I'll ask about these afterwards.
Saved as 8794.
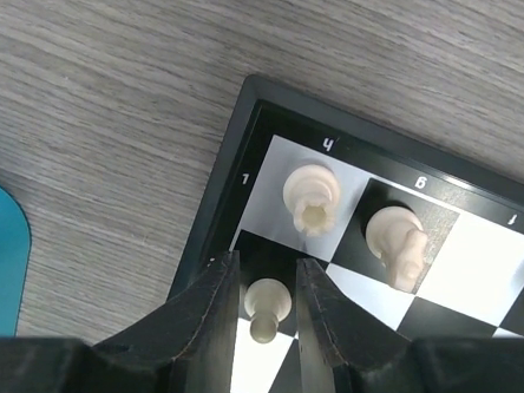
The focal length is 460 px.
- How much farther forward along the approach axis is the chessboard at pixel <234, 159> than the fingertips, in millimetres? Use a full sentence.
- The remaining forward travel before the fingers are even with the chessboard at pixel <234, 159> is 23 mm.
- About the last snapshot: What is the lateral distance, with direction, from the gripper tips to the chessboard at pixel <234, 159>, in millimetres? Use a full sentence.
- The side-to-side move that centers the gripper on the chessboard at pixel <234, 159> is 10 mm left.
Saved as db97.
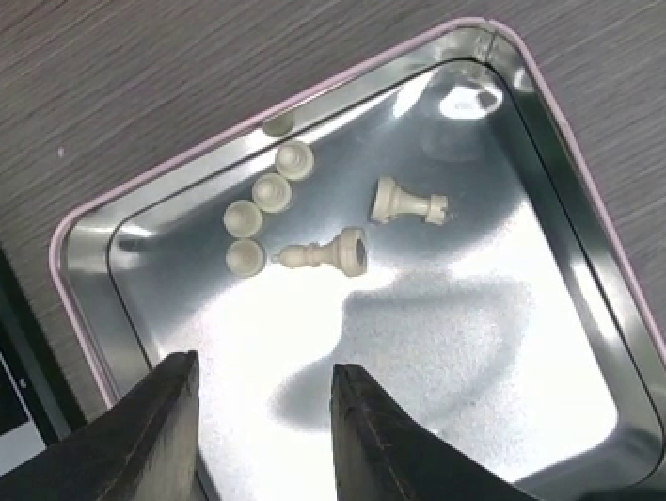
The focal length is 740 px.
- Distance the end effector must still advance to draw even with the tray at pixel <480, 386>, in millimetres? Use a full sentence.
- Measured along the approach axis, the fingertips are short of the tray at pixel <480, 386> by 77 mm.
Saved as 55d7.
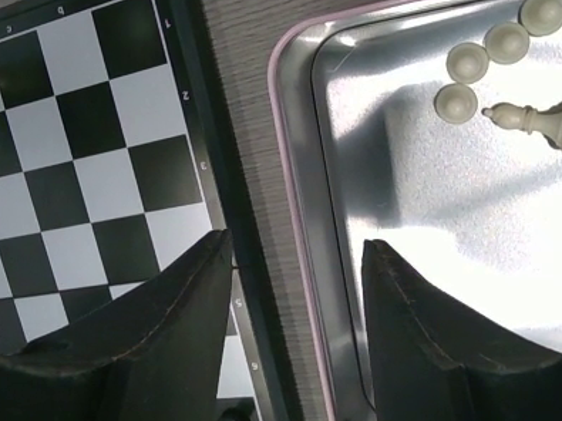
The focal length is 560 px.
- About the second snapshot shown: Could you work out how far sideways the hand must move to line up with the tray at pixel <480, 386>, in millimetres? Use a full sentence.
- The sideways correction needed to align the end effector with the tray at pixel <480, 386> is 84 mm right.
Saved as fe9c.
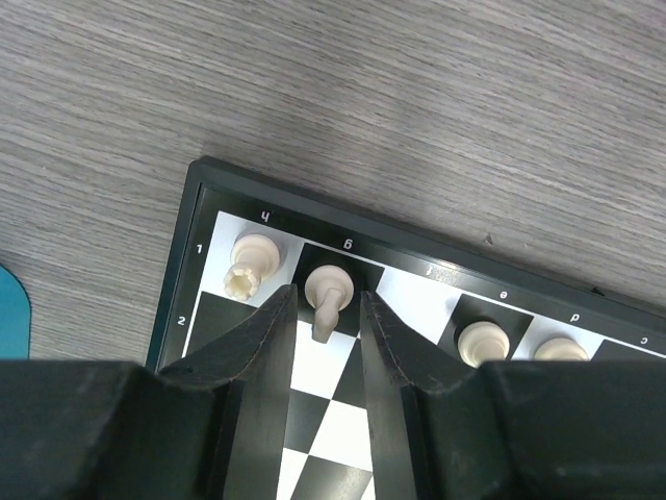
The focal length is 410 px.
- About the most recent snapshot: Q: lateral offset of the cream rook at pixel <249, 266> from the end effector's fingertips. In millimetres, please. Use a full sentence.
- Seen from the wrist camera, the cream rook at pixel <249, 266> is offset from the fingertips by 23 mm left.
